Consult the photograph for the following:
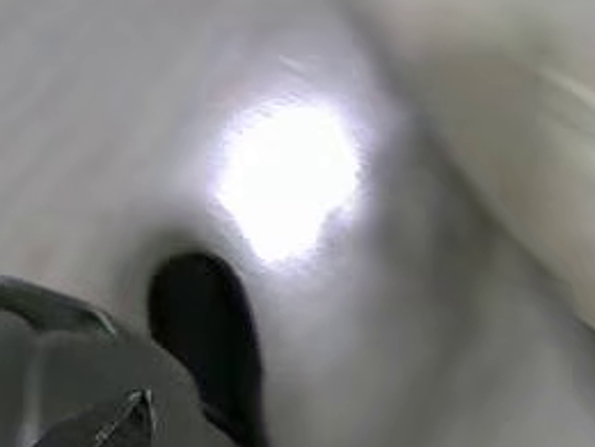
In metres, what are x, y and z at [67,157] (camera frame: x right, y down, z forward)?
(-0.146, -0.042, 0.610)

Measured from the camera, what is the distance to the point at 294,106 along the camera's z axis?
1.993 feet

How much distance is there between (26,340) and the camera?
0.279m

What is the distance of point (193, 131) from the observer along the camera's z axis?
60.9cm

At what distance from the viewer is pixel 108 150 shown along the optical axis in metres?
0.610

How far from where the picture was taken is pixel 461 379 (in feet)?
1.981

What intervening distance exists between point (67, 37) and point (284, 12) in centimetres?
13.8

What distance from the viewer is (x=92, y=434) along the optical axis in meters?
0.099

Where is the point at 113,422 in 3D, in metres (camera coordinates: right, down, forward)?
(-0.019, 0.021, 0.097)

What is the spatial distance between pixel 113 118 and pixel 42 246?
0.310 feet

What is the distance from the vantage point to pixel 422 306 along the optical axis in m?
0.608

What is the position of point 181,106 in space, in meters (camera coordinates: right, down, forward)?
(-0.073, -0.074, 0.609)

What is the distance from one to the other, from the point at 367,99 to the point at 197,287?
0.531 feet

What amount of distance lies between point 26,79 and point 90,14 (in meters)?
0.057

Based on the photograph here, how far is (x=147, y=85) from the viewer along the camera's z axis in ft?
1.999

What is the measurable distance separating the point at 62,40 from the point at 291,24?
14.5cm

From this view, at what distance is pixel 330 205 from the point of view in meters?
0.609

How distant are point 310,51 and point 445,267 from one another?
0.536 feet
